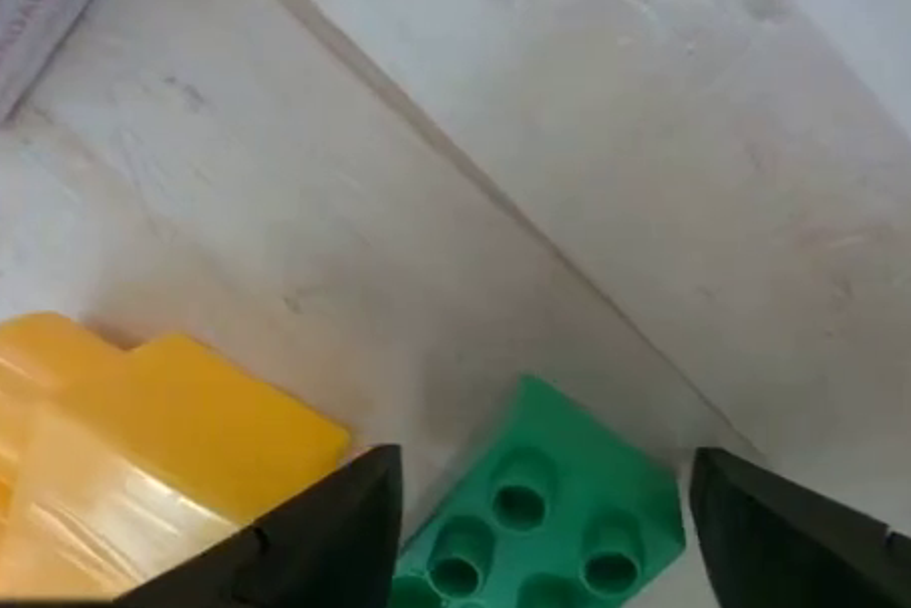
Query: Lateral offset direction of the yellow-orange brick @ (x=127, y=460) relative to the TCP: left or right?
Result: Left
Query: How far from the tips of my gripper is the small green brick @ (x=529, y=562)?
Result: 18 millimeters
